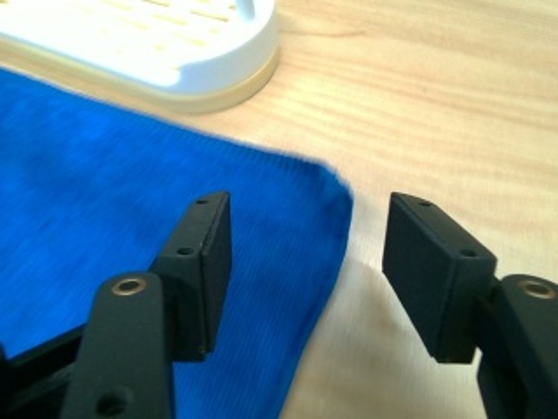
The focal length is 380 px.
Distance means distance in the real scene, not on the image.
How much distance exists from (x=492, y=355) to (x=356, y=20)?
0.522ft

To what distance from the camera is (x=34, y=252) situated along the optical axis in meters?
0.132

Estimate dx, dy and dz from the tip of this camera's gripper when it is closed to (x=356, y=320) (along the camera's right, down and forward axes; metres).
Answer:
(0.015, 0.027, 0.001)

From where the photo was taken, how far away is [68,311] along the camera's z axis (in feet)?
0.398

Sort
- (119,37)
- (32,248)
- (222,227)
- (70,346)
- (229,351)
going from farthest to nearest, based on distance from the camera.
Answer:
1. (119,37)
2. (32,248)
3. (229,351)
4. (222,227)
5. (70,346)

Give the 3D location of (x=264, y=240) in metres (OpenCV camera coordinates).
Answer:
(-0.005, 0.010, 0.126)

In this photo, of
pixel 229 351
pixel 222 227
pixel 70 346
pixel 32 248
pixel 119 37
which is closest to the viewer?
pixel 70 346

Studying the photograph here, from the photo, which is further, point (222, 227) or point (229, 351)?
point (229, 351)

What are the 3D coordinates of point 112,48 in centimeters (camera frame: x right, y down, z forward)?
(-7.1, -6.9, 16.1)

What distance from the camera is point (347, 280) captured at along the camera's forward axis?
0.390 feet

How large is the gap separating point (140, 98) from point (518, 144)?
5.88 inches

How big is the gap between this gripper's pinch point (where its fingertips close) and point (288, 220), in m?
0.017

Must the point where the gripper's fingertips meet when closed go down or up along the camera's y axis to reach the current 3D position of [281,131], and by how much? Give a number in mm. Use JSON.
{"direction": "up", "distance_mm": 37}

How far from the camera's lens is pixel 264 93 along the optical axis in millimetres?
159

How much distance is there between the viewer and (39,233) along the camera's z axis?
0.445 ft

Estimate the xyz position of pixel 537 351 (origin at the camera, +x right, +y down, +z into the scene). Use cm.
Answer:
(3.6, 2.0, 5.2)

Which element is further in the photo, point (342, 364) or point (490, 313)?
point (342, 364)

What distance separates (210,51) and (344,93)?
56 millimetres

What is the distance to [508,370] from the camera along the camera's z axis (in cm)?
6.3

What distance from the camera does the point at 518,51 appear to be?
15.9 centimetres

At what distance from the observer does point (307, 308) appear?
0.376ft

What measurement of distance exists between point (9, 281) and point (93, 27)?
11.6cm

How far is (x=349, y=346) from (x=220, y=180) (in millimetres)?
72

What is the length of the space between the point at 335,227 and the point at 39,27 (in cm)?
16.4

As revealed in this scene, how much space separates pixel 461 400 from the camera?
10.1 centimetres

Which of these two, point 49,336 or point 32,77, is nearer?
point 49,336

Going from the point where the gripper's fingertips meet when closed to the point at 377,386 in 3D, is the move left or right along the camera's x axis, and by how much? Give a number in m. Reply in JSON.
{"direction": "right", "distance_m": 0.019}
